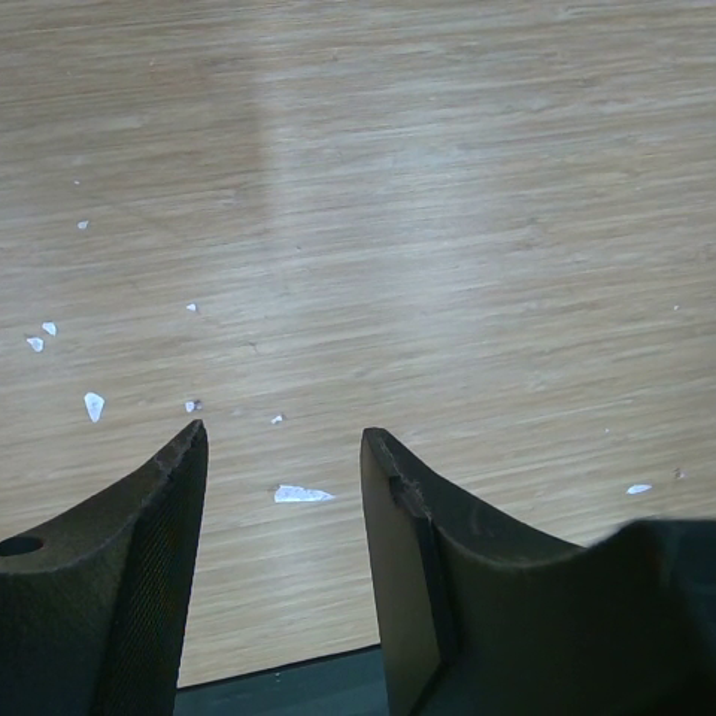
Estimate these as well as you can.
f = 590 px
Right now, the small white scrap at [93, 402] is 17.3cm from the gripper tips.
